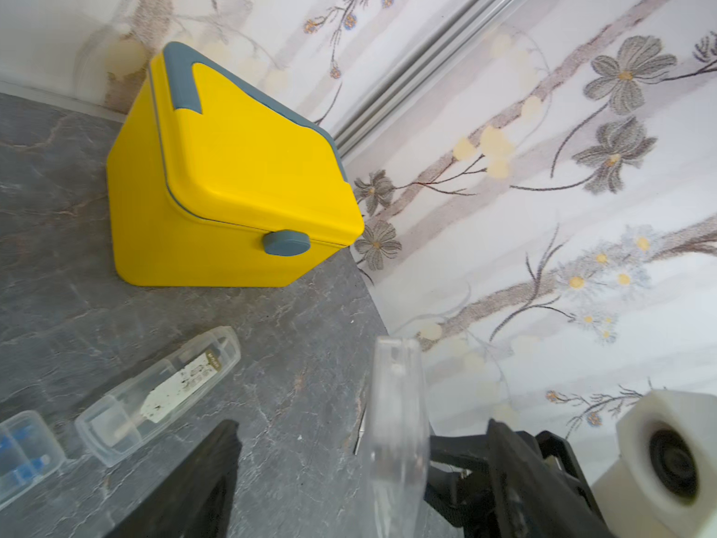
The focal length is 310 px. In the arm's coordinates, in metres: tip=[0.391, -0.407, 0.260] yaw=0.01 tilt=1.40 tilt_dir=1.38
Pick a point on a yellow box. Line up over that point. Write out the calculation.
Yellow box: pixel (234, 208)
Where the gripper would land: (87, 535)
Offset right in the image ≈ -0.043 m (as if seen from straight overhead; perspective puts the point's pixel right of the landing spot)
Offset up in the image ≈ 0.157 m
Image right, in the arm's axes = (cos(yaw), sin(yaw)) = (cos(0.01), sin(0.01)) = (1.000, 0.010)
Image up, in the arm's axes = (-sin(yaw), cos(yaw)) = (-0.010, 1.000)
Move = offset right × image right + offset up × image up = -0.043 × (1.000, 0.010) + 0.157 × (-0.010, 1.000) = (-0.045, 0.157) m
Goal = tip + move = (0.391, -0.407) + (-0.045, 0.157) = (0.346, -0.250) m
Length of the move = √((-0.045)² + 0.157²) = 0.163 m
Already lined up (within 0.02 m)? 0.163 ≥ 0.02, so no
